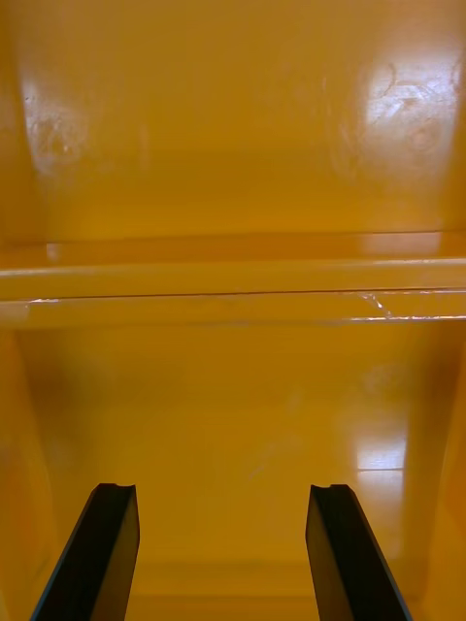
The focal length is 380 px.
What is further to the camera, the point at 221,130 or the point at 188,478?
the point at 188,478

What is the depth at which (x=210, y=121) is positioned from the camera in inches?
8.58

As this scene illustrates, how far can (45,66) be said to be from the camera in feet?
0.691

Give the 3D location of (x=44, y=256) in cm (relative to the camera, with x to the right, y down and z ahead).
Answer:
(-9.8, -2.9, 20.6)

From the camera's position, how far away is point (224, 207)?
232 millimetres

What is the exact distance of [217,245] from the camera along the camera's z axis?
0.216 metres

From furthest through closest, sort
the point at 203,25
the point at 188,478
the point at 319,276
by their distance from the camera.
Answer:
1. the point at 188,478
2. the point at 203,25
3. the point at 319,276

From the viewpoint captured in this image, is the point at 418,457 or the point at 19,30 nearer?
the point at 19,30

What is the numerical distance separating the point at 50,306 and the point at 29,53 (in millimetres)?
143

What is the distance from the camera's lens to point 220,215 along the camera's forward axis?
23.4 cm

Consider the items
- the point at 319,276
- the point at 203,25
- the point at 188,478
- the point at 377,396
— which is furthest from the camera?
the point at 188,478

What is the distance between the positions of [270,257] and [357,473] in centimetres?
19.8

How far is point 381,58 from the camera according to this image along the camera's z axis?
20.7cm

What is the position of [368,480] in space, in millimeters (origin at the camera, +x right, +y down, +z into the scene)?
(110, 130, 290)

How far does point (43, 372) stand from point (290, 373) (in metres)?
0.172

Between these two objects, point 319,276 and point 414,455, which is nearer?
point 319,276

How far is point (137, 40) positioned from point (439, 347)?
0.864 ft

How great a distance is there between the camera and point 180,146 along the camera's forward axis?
222mm

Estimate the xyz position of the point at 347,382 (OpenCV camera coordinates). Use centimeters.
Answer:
(8.5, 5.0, 26.6)

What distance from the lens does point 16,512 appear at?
0.256 m

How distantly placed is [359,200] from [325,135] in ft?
0.141

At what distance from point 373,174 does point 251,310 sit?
0.117 meters

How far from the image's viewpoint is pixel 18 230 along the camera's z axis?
0.237m
